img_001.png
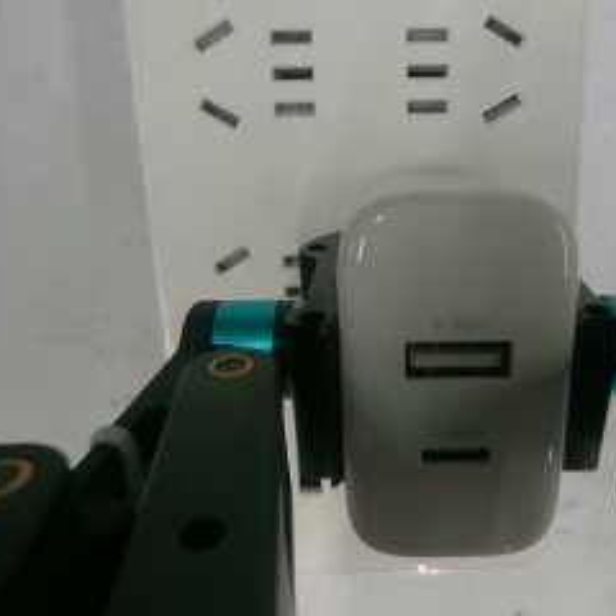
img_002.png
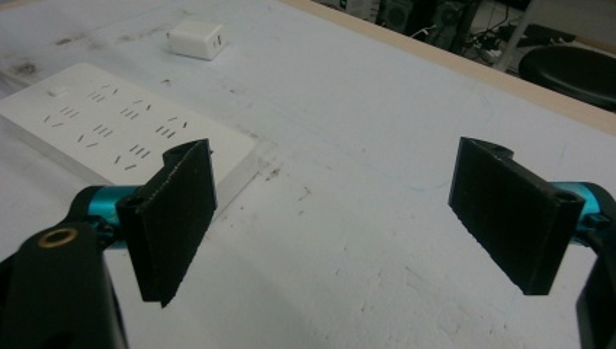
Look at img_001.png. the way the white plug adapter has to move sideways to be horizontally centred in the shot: left.
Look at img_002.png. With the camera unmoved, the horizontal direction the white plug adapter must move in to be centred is right.
